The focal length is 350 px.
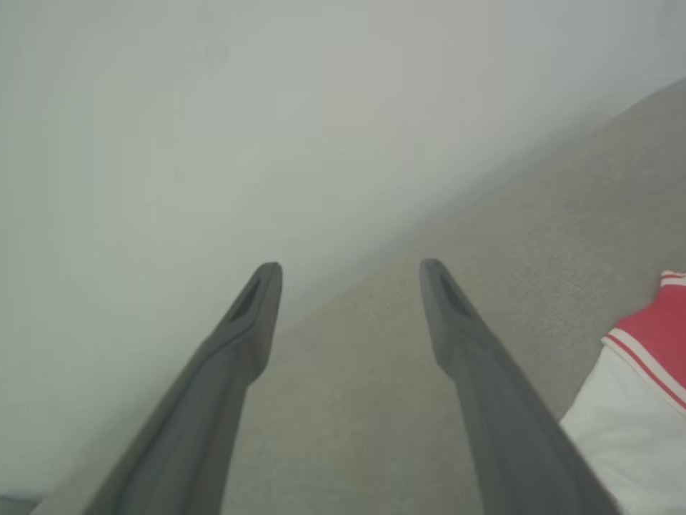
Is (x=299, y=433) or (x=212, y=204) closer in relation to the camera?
(x=299, y=433)

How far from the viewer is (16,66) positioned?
0.310 metres

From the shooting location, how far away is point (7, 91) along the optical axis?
31.7 cm

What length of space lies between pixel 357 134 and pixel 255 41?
0.153m

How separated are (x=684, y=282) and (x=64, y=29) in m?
0.596

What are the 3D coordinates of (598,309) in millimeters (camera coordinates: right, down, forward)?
(228, 47, 299)

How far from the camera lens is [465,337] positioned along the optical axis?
0.076 m

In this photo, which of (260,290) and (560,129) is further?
(560,129)

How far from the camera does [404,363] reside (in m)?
0.334

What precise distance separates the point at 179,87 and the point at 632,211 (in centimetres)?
50.5

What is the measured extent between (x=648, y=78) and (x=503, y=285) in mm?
525

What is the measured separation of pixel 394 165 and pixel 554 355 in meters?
0.310

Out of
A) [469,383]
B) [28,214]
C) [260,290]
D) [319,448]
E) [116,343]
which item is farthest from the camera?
[116,343]

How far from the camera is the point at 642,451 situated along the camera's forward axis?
0.219 meters

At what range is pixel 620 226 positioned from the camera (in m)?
0.356

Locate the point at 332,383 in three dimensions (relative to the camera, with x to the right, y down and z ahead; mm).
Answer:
(-11, 123, 347)

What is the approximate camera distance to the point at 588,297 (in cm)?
31.0

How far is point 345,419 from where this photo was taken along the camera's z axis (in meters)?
0.315

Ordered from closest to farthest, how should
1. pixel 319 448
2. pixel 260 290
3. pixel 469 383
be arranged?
pixel 469 383 → pixel 260 290 → pixel 319 448

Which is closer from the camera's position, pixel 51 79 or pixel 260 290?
pixel 260 290

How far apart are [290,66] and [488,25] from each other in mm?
257

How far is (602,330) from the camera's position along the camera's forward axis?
0.284 m

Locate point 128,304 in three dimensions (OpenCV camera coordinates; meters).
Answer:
(-0.285, 0.062, 0.479)
